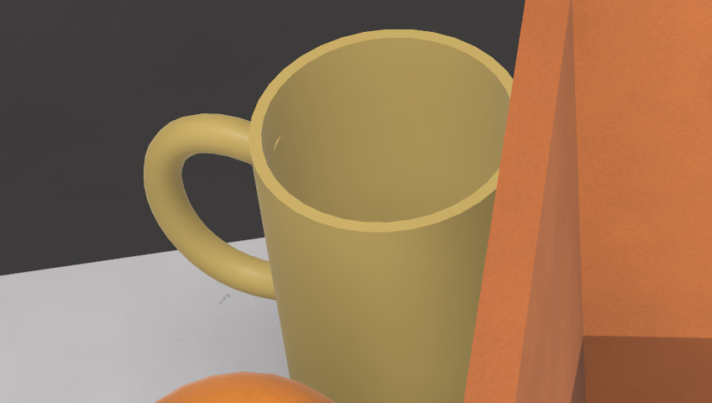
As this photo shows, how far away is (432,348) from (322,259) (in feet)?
0.128

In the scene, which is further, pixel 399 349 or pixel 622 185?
pixel 399 349

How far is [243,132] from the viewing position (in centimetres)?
61.1

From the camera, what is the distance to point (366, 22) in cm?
75.7

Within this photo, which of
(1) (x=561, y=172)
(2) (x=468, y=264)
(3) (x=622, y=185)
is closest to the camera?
(1) (x=561, y=172)

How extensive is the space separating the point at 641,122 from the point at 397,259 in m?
0.076

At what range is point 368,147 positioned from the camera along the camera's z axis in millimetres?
640

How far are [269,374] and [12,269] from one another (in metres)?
0.248

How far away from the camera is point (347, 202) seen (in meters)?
0.651

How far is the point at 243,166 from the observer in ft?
2.618

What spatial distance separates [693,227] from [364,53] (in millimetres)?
105

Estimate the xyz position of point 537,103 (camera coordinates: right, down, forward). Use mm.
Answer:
(35, -19, 484)

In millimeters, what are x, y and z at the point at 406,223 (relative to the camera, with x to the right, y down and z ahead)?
(12, 5, 571)

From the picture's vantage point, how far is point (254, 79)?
0.770m

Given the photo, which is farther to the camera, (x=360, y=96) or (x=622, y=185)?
(x=360, y=96)

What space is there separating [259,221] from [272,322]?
0.483ft

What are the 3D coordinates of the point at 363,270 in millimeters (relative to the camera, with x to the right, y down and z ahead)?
(2, 16, 581)

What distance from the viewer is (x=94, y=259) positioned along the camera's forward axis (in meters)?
0.823

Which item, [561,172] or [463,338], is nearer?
[561,172]

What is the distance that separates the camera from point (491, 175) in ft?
2.075

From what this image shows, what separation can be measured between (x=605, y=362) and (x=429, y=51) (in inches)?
3.47

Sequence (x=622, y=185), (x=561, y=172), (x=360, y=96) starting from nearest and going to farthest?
(x=561, y=172)
(x=622, y=185)
(x=360, y=96)

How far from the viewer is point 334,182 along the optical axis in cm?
64.3
